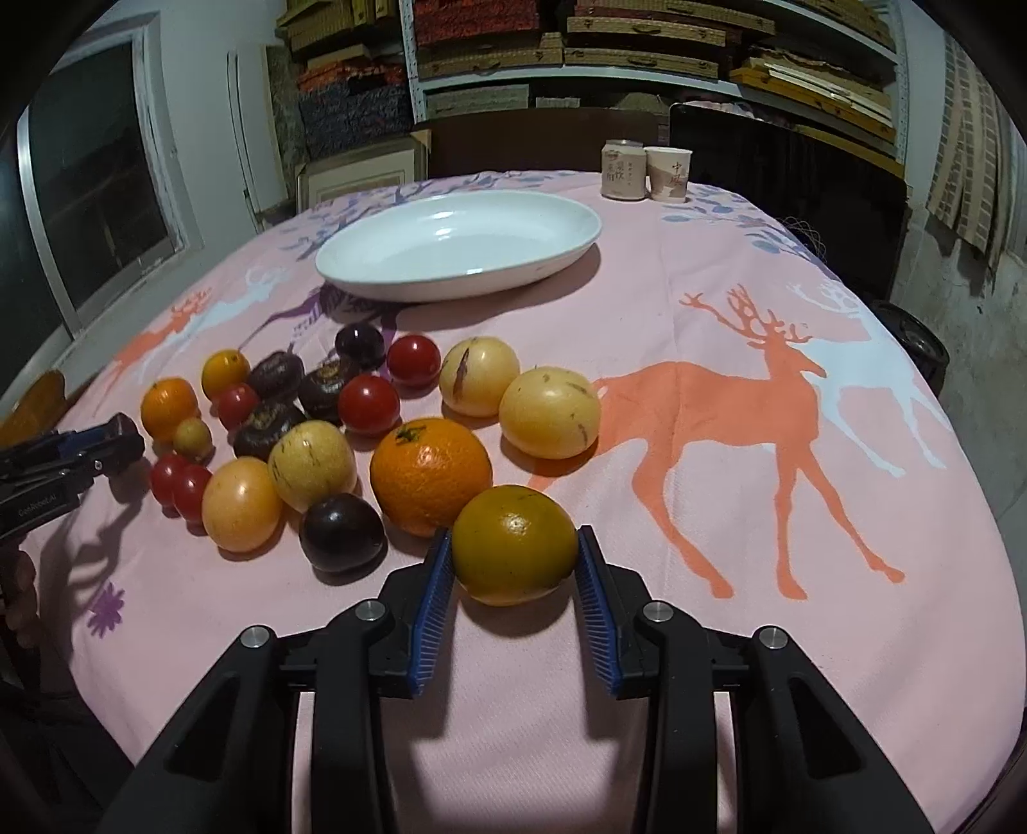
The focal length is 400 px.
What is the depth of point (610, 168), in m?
0.453
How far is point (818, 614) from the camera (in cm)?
10.6
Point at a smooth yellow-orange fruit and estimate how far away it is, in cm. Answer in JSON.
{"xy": [514, 544], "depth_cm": 10.3}
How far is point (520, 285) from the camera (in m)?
0.281
